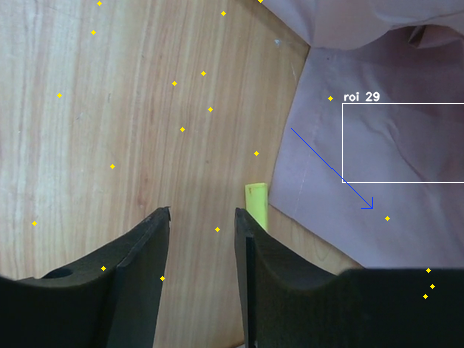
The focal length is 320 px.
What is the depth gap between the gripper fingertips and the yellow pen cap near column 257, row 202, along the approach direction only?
0.9 inches
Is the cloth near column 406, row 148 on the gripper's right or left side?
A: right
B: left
A: right
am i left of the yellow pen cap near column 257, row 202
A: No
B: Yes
B: Yes
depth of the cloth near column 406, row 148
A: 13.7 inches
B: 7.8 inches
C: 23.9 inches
B: 7.8 inches
